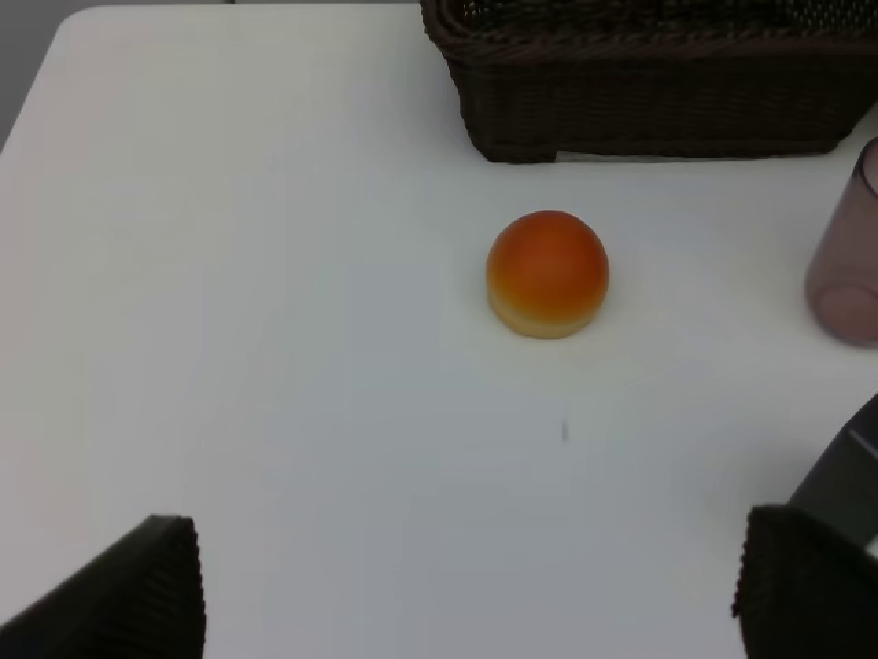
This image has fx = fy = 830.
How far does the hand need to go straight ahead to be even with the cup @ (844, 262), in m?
0.290 m
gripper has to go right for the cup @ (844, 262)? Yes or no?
yes
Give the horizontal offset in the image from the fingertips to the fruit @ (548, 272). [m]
right by 0.050 m
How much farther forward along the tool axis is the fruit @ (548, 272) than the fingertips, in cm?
30.0 cm
